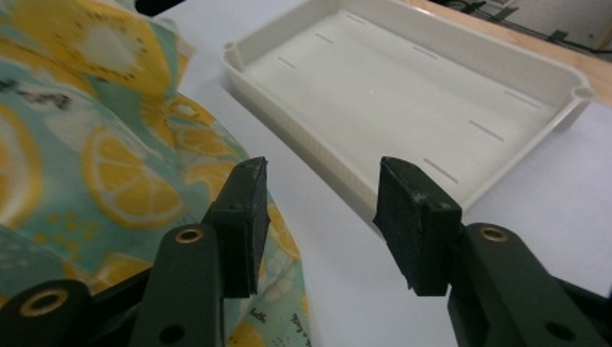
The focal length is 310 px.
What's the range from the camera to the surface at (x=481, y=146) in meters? 0.280 meters
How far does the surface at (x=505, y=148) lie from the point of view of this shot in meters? 0.274 meters
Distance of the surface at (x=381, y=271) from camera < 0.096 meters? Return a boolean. false
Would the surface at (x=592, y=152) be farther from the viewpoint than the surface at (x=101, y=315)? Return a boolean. true
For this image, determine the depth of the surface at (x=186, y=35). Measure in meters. 0.484 meters
